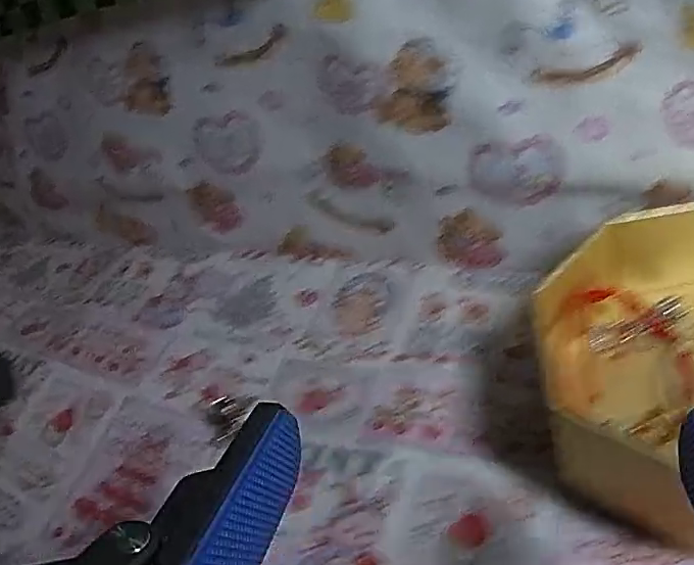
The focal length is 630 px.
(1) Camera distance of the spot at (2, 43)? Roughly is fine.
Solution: 29 centimetres
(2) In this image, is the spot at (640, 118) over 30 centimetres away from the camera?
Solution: No
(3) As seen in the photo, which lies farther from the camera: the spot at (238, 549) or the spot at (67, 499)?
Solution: The spot at (67, 499)
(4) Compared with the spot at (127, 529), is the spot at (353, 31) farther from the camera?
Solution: Yes
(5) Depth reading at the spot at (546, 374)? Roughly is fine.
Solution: 17 centimetres
